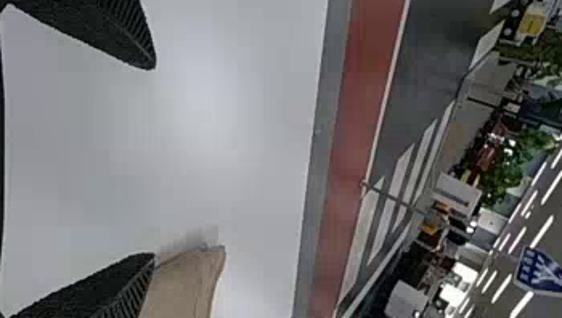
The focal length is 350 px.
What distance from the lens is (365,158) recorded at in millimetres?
3400

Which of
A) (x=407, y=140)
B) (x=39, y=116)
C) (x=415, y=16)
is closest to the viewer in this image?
(x=39, y=116)

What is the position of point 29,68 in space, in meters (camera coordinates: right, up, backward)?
(-0.166, 0.060, -0.235)

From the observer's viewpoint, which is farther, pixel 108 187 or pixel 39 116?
pixel 108 187

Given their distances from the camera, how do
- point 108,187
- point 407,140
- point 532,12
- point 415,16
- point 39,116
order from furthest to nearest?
point 532,12
point 407,140
point 415,16
point 108,187
point 39,116

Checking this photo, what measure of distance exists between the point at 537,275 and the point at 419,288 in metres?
6.245

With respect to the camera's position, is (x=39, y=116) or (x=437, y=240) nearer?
(x=39, y=116)

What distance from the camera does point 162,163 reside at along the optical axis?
0.355 meters

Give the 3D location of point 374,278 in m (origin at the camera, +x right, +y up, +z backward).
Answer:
(1.846, -2.353, -6.732)

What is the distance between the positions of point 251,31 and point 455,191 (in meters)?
7.891

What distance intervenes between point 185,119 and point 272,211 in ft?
0.823

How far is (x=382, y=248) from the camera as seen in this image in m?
6.168

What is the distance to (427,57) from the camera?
3.736 metres

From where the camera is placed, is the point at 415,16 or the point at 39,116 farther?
the point at 415,16

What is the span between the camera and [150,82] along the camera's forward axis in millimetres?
309

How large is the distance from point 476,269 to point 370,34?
10.306 metres

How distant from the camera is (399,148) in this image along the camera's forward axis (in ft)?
14.294

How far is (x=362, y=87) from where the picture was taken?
2664mm

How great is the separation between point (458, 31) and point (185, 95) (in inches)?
193.53

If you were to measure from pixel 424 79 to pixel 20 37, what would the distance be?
4.286m

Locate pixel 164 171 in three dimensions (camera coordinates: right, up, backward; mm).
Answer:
(-119, -12, -361)

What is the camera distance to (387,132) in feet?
12.072

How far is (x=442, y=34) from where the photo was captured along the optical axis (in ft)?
12.613
